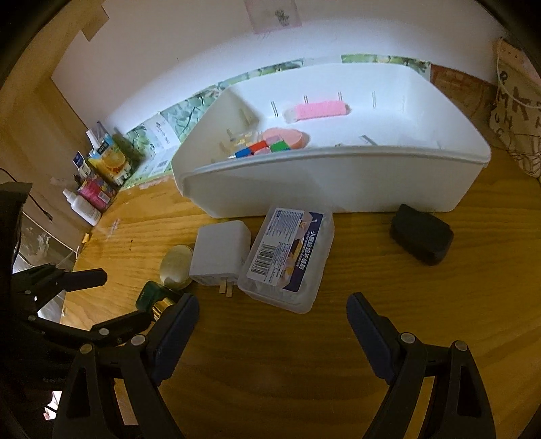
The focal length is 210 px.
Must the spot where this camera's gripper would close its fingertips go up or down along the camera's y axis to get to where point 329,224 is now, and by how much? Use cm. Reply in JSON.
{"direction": "up", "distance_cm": 4.8}

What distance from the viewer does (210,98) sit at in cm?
31.1

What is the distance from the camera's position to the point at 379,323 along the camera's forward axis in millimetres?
78

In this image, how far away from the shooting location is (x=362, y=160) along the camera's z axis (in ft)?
0.432

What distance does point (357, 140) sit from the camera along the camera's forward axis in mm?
220

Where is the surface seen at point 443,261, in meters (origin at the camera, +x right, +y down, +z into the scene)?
(0.157, 0.021, 0.145)

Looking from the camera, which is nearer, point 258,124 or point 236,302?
point 236,302

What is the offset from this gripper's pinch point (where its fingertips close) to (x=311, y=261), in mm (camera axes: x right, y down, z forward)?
(27, -19, 23)

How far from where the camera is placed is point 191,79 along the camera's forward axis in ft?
0.900

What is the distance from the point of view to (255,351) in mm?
161

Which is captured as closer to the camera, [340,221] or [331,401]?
[331,401]

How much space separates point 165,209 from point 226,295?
202 mm

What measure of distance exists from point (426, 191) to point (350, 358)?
154 mm

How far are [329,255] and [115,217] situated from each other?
0.444 m

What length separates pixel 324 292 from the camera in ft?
0.558

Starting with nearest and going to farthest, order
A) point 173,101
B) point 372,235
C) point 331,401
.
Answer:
point 331,401 < point 372,235 < point 173,101

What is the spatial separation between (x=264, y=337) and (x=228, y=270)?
6.6 cm

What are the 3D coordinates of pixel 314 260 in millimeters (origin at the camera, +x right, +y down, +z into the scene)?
(31, 17, 152)

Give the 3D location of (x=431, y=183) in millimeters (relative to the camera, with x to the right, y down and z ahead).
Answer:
(131, -46, 133)

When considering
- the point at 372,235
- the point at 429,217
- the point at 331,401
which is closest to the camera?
the point at 331,401

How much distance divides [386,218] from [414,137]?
0.159 meters

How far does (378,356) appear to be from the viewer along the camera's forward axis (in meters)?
0.068

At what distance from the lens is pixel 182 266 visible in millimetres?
210

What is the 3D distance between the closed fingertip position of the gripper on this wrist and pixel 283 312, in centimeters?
5.1

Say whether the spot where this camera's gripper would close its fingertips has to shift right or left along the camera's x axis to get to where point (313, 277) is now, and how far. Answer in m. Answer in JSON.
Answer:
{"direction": "right", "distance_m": 0.028}

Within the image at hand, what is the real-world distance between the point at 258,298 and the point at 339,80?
335 millimetres

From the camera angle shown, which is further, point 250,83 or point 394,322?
point 250,83
